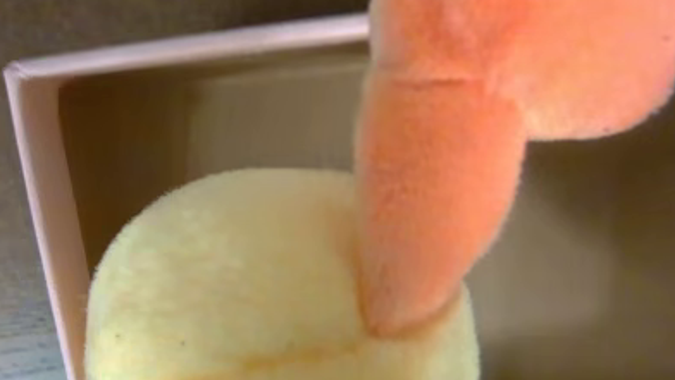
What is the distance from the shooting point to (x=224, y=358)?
0.242 feet

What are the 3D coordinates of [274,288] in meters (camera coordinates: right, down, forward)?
(-0.009, 0.014, 0.077)

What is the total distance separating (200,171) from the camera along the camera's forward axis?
0.622ft

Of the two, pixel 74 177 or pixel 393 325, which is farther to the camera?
pixel 74 177

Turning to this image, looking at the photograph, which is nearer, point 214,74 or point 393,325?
point 393,325

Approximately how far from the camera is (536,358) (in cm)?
19.9

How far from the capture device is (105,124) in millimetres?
187

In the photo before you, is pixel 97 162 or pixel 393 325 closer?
pixel 393 325

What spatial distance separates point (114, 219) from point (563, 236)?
15.4cm

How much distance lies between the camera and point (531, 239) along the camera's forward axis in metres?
0.192

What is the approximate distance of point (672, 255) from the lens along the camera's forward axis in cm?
19.3

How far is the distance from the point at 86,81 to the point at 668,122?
0.621 ft

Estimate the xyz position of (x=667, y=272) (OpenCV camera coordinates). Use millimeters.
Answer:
(111, 28, 194)

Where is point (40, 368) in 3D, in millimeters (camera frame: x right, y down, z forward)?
(-115, 69, 203)

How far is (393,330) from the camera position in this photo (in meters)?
0.077

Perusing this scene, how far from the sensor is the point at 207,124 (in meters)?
0.187

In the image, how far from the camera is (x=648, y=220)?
0.628 feet

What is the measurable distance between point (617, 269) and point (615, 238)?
1.1 cm

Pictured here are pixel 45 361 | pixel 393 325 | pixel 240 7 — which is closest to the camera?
pixel 393 325

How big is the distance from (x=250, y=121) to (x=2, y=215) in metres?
0.098

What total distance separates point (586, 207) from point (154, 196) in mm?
146

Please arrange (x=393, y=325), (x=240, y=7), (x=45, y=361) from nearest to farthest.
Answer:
(x=393, y=325) → (x=240, y=7) → (x=45, y=361)

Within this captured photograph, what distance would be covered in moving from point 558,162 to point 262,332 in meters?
0.143
